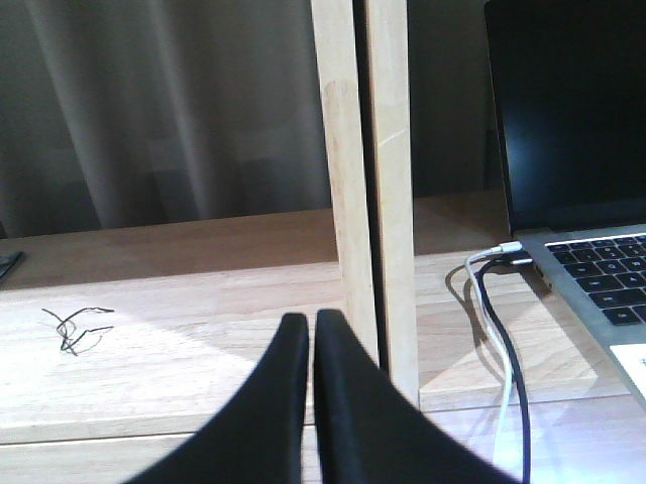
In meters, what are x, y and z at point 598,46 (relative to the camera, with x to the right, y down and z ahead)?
(0.260, -0.157, 0.455)

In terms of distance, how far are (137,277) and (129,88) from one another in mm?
259

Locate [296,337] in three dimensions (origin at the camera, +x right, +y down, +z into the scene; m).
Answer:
(-0.003, 0.024, 0.102)

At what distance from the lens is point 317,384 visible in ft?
0.311

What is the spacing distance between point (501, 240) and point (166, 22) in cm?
44.1

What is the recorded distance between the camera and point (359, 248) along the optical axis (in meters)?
0.273

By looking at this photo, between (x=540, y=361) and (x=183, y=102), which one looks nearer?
(x=540, y=361)

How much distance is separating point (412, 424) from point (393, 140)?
0.637 ft

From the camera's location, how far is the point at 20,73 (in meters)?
0.626

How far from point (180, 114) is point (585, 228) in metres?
0.469

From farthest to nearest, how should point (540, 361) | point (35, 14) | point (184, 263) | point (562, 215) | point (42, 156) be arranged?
1. point (42, 156)
2. point (35, 14)
3. point (184, 263)
4. point (562, 215)
5. point (540, 361)

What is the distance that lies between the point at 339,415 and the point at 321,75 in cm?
19.0

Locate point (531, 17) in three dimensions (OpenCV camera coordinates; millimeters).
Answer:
(202, -186, 459)

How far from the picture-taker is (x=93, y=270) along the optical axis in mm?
519

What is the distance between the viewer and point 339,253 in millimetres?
276

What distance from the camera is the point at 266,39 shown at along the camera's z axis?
60.0 centimetres

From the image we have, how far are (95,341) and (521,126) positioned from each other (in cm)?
41.7

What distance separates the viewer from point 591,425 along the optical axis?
335mm

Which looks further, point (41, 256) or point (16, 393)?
point (41, 256)

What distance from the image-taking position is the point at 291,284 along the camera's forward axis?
45.0cm

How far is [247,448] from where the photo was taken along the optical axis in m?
0.063

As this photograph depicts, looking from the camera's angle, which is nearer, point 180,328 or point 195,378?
point 195,378

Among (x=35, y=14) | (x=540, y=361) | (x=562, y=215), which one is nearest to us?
(x=540, y=361)
